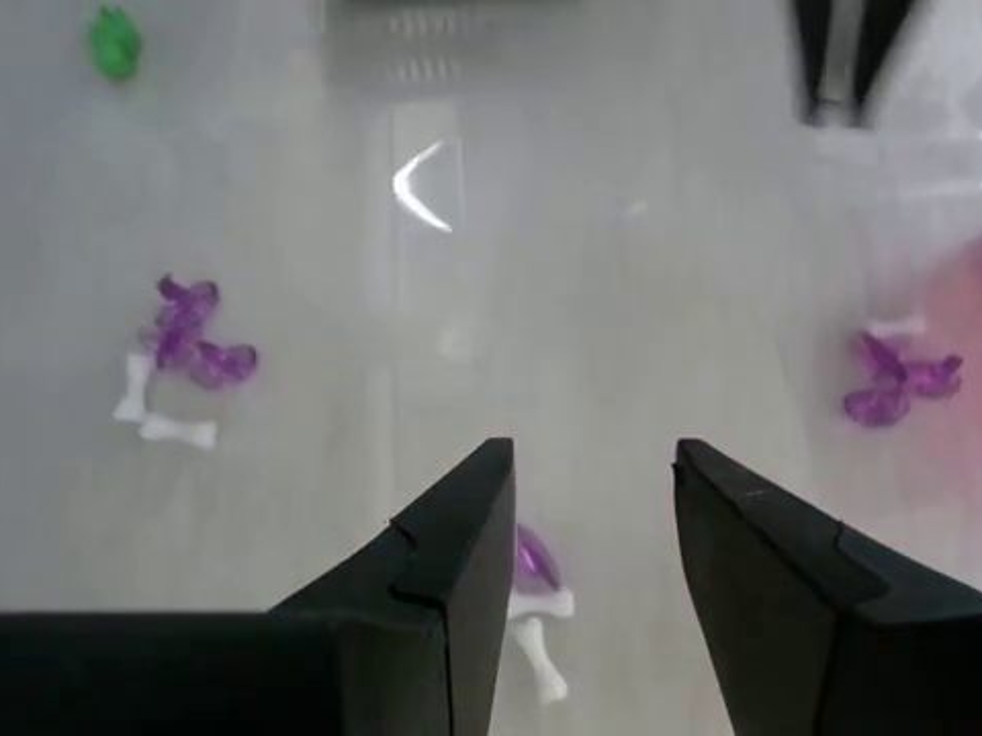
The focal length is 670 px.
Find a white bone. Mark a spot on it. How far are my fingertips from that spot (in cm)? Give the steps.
Where the fingertips would meet: at (611, 477), depth ≈ 10.9 cm
White bone: at (530, 634), depth ≈ 20.9 cm
Forward = object depth - fingertip depth = 20.9 - 10.9 = 10.0 cm
Right of the fingertips ≈ -1.5 cm
Down from the fingertips ≈ 6.7 cm
Total distance = √(forward² + right² + down²) = √(10.0² + (-1.5)² + 6.7²) = 12.1 cm
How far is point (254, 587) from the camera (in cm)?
21.1
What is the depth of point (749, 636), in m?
0.079
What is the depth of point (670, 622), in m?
0.212
